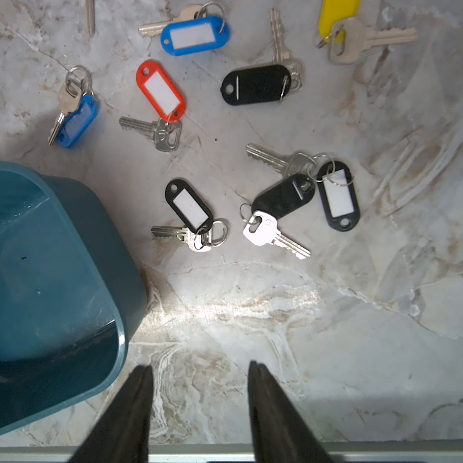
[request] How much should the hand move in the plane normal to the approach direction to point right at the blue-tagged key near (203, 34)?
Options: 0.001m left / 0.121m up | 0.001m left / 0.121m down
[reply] 0.001m left / 0.121m up
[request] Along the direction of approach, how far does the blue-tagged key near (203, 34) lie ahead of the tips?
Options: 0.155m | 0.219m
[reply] 0.155m
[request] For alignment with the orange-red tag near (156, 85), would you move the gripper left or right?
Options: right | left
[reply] left
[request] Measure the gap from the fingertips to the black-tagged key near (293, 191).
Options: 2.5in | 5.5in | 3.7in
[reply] 5.5in
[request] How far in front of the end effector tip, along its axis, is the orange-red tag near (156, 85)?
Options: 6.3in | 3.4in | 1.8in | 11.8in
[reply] 6.3in
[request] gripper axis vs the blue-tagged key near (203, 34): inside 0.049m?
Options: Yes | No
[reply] No
